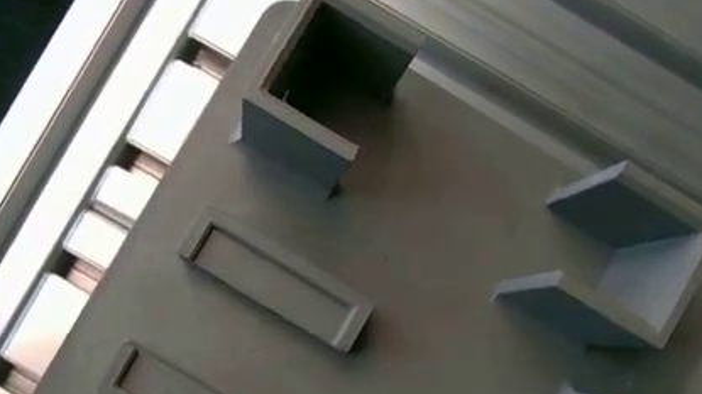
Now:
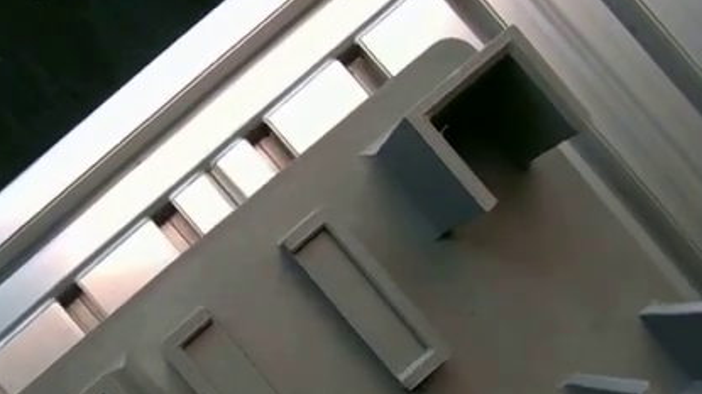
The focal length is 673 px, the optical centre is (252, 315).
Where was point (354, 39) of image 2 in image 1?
[187, 34]
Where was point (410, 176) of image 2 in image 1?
[277, 149]
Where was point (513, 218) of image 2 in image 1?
[392, 154]
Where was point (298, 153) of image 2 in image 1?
[170, 161]
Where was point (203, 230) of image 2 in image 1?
[105, 266]
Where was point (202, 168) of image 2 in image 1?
[84, 206]
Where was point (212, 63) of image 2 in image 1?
[59, 103]
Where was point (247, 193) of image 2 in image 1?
[134, 216]
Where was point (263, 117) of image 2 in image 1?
[126, 138]
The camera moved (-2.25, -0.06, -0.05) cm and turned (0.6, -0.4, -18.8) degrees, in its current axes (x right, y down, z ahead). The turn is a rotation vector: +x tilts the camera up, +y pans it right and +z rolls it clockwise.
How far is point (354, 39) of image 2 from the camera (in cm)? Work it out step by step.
Match in image 1: (187, 34)
Lens distortion: small
Corrected for the turn = (187, 34) rotated by (-0.6, 0.4, 18.8) degrees = (284, 37)
Disparity in x = 284 - 354 = -70 px
Pixels from centre = 284 - 252 = 32 px
Depth = (focal length * move right - pixels from centre * move ahead) / disparity = (673 * (-2.25) - 32 * (-0.05)) / (-70) = (-1514.25 - (-1.6)) / (-70) = -1512.65 / (-70) = 21.6 cm
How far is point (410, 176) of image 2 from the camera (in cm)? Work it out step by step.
Match in image 1: (277, 149)
Lens distortion: small
Corrected for the turn = (277, 149) rotated by (-0.6, 0.4, 18.8) degrees = (332, 174)
Disparity in x = 332 - 410 = -78 px
Pixels from centre = 332 - 252 = 80 px
Depth = (focal length * move right - pixels from centre * move ahead) / disparity = (673 * (-2.25) - 80 * (-0.05)) / (-78) = (-1514.25 - (-4)) / (-78) = -1510.25 / (-78) = 19.4 cm
